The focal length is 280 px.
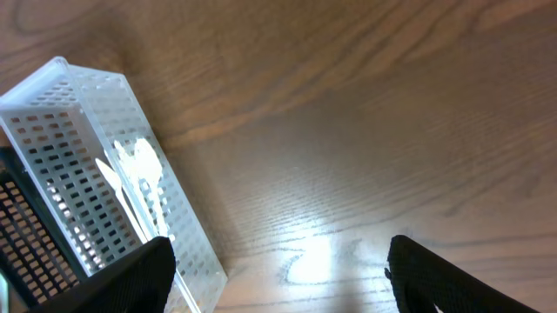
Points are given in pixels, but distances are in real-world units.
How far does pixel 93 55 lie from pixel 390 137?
1.278ft

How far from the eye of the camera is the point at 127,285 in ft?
0.22

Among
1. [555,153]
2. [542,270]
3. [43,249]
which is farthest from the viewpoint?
[43,249]

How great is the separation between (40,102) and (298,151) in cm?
31.7

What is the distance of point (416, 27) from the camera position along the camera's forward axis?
281mm

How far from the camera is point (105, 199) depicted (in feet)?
1.29

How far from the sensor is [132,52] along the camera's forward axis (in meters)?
0.36

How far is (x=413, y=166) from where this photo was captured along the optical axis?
0.31 meters

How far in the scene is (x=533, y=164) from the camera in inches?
11.19

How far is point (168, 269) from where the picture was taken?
92 mm

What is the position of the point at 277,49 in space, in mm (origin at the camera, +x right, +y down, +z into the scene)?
(1, -119, 316)

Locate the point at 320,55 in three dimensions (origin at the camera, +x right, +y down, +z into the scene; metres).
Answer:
(0.049, -0.109, 0.307)

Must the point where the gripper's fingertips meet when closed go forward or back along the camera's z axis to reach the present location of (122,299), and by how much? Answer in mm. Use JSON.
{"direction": "back", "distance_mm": 29}

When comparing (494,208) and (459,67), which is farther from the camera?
(494,208)

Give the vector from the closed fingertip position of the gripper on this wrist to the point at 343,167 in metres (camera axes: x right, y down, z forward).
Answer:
(0.079, -0.021, 0.235)

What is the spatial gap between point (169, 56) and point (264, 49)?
12.2 cm

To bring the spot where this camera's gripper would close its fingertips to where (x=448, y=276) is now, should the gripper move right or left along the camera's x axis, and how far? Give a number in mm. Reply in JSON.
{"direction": "right", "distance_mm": 40}

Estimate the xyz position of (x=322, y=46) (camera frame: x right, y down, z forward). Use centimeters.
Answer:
(5.0, -11.8, 30.5)

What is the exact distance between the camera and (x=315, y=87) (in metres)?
0.32

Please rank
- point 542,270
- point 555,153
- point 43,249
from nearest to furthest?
1. point 555,153
2. point 542,270
3. point 43,249

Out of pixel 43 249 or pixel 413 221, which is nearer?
pixel 413 221

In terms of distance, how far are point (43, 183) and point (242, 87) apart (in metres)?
0.26

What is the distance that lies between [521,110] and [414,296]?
294 millimetres

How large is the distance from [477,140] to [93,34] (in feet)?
1.56

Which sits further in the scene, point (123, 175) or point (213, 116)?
point (213, 116)

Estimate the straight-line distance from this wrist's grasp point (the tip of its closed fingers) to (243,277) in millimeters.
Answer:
333

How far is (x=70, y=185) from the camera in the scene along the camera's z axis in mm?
359
